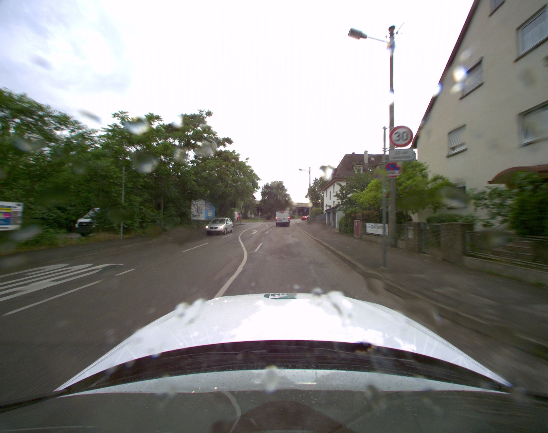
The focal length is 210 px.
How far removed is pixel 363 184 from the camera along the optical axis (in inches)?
739

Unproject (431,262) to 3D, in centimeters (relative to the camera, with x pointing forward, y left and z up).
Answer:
(586, -439, -133)

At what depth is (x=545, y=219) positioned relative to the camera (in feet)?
13.1

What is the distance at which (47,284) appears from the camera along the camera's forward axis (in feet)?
15.6

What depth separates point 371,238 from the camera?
11671 millimetres

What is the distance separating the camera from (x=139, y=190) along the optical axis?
47.2 ft

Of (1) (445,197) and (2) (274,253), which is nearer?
(2) (274,253)

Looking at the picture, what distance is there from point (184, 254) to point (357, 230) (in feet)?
35.4

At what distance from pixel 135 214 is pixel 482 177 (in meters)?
18.9

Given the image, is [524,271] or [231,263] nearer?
[524,271]

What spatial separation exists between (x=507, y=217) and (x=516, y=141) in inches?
224

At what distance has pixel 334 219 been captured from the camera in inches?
1005

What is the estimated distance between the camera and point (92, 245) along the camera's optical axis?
31.0ft

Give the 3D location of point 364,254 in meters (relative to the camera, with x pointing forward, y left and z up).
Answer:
(7.27, -3.07, -1.36)

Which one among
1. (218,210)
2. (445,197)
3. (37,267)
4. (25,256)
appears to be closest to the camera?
(37,267)

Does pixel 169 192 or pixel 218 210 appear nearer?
pixel 169 192

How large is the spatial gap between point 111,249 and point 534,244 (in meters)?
13.8

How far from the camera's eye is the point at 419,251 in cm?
766

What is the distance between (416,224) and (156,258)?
974cm

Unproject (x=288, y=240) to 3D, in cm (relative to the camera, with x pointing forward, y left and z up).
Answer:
(1312, -69, -156)

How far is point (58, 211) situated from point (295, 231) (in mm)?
20360

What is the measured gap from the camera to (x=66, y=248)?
843 centimetres

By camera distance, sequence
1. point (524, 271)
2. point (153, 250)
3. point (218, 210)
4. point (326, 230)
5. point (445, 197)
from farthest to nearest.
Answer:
point (218, 210), point (326, 230), point (445, 197), point (153, 250), point (524, 271)
